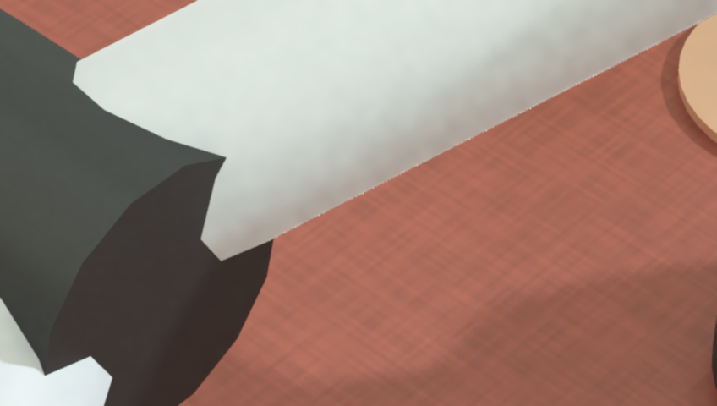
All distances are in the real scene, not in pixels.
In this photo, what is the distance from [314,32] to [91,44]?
36.4 centimetres

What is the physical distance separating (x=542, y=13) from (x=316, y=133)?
0.058 meters

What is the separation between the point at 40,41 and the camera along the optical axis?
26.44 inches

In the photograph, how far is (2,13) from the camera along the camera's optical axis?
68.0 cm

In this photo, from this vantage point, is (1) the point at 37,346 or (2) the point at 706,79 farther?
(2) the point at 706,79

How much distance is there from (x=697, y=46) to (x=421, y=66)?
14.32 inches

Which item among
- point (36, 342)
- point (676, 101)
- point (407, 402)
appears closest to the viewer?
point (36, 342)

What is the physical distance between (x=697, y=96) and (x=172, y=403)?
34.6cm

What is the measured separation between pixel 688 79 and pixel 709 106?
0.58 inches

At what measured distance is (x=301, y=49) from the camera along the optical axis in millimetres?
642

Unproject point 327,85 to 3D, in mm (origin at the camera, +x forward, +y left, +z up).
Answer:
(642, 7, 27)

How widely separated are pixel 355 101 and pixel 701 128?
1.124ft

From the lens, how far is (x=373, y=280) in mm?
912

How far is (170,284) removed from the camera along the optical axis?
65.1 cm

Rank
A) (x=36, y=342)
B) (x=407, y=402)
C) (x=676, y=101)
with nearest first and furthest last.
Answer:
(x=36, y=342) → (x=407, y=402) → (x=676, y=101)

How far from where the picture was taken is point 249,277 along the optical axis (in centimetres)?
67.6

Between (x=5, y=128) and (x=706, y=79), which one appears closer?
(x=5, y=128)

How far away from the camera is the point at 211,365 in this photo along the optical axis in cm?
68.3

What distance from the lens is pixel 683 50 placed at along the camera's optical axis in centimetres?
98.9

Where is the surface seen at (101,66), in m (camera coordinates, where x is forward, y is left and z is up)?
(0.655, 0.059, 0.032)

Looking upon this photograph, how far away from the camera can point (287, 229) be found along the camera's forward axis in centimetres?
67.0

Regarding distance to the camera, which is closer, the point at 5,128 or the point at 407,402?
the point at 5,128

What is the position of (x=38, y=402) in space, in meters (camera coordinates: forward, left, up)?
(0.627, 0.071, -0.044)
